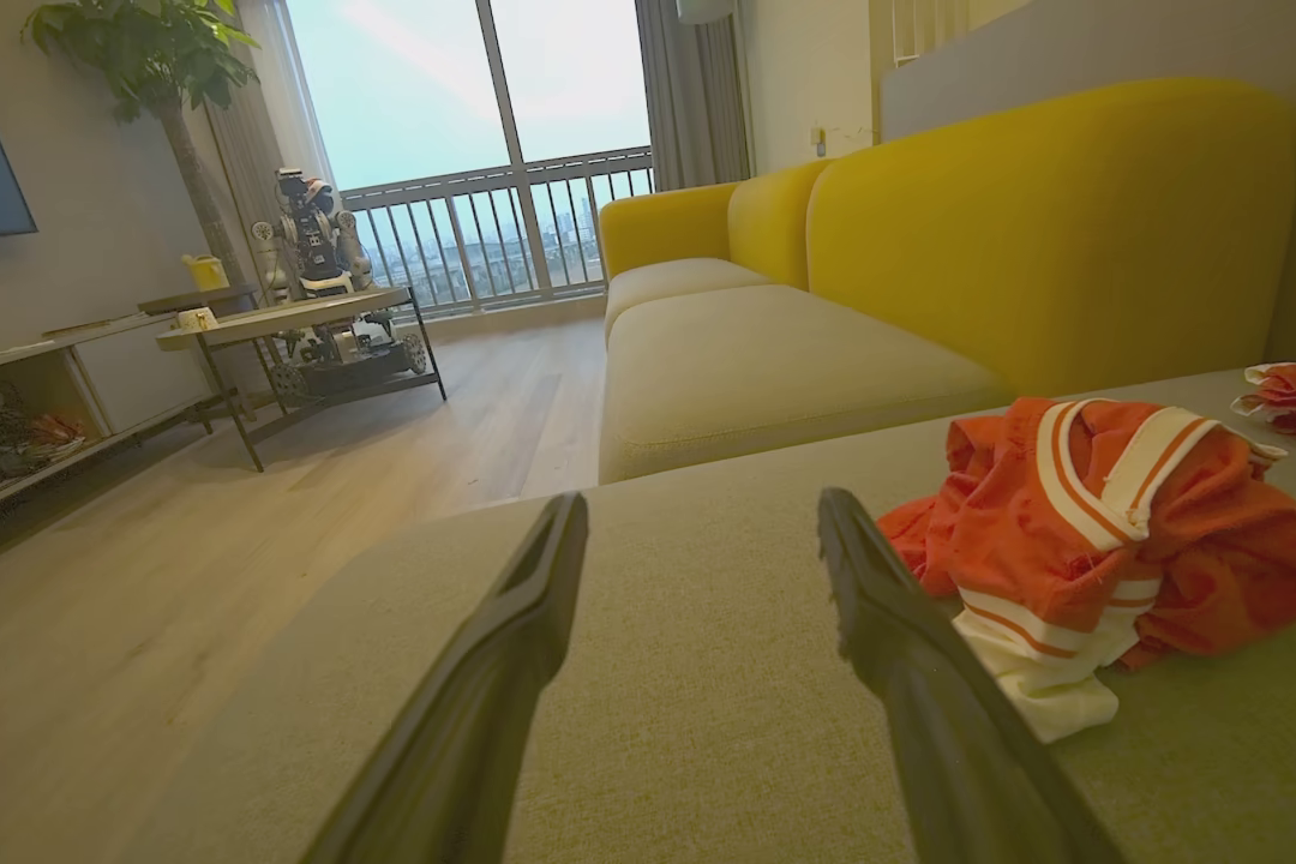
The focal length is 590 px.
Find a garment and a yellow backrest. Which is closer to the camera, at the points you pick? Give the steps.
Garment: pixel (1122, 550), depth ≈ 23.0 cm
Yellow backrest: pixel (1059, 232), depth ≈ 70.2 cm
Comparison: 23.0 < 70.2
Closer to the camera: garment
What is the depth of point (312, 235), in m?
2.518
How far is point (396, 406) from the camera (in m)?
2.395
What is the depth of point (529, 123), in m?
3.620
